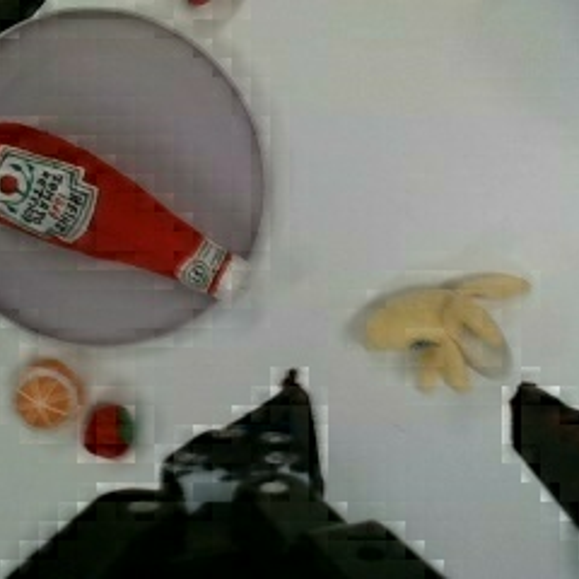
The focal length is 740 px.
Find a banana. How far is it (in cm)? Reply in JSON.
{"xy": [442, 326], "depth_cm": 58.2}
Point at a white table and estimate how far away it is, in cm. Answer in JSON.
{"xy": [474, 145], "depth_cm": 60.0}
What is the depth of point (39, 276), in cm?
57.5
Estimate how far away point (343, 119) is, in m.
0.597
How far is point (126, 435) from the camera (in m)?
0.574
